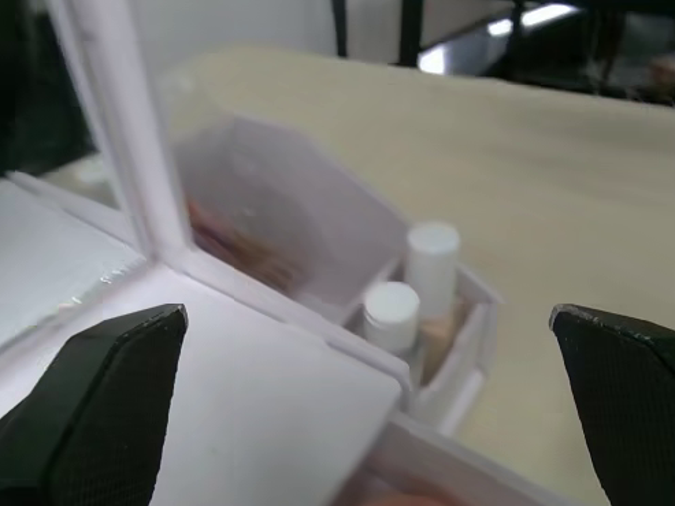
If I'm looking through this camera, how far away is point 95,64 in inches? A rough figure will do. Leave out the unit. 7
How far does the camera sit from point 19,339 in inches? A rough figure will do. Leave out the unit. 8
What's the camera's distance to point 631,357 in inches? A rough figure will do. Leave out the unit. 3
